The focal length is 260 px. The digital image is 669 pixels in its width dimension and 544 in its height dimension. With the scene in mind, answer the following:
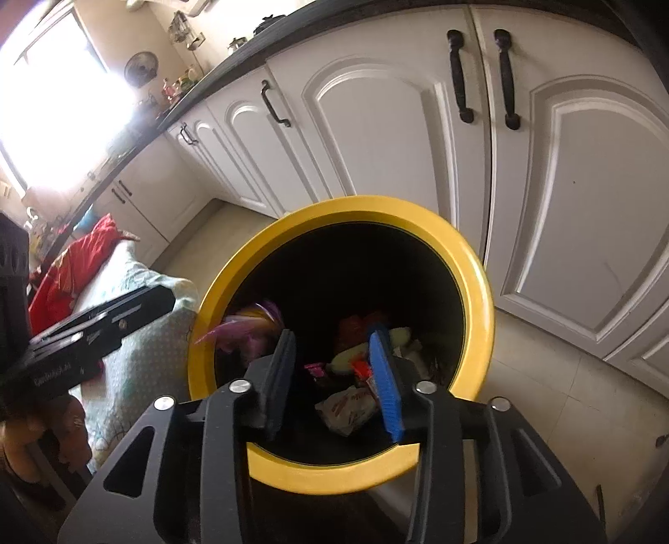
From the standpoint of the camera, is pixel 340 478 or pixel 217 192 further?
pixel 217 192

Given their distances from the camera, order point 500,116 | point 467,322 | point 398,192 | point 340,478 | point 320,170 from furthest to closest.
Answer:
point 320,170, point 398,192, point 500,116, point 467,322, point 340,478

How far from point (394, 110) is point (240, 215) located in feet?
4.137

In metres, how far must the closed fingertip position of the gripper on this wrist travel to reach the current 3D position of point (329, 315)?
0.254

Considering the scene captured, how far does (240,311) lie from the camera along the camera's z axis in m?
0.278

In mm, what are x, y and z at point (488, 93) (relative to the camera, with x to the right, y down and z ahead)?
(190, -221, 210)

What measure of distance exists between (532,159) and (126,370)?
1.708 ft

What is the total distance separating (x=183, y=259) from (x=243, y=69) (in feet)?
4.305

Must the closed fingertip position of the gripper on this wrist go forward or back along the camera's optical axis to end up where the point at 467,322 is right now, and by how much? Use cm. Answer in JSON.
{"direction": "forward", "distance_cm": 3.0}

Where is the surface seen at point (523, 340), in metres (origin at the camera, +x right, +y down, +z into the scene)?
(0.472, 0.164, 0.489)

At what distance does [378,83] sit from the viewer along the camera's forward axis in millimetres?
297

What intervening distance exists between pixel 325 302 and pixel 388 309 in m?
0.091

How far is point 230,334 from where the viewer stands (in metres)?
0.248

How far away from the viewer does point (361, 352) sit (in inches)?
13.56

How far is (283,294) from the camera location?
321 mm

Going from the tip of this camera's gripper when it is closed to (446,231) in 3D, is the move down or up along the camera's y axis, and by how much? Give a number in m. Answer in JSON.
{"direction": "up", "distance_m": 0.072}

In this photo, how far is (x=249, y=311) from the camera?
0.927ft

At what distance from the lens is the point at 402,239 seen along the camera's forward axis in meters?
0.246

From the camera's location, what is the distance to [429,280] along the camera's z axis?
24.4 cm

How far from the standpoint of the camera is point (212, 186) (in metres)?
1.341

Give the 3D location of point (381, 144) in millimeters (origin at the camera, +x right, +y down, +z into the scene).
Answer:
(86, -226, 401)

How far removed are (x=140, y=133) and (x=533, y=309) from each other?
2.342 m

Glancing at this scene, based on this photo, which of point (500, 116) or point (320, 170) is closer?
point (500, 116)

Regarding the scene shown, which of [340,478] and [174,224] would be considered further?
[174,224]

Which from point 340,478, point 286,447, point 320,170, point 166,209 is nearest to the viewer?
point 340,478

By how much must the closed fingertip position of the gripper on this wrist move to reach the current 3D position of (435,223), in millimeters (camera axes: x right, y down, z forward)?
(87, -80, 76)

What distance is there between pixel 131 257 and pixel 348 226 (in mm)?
381
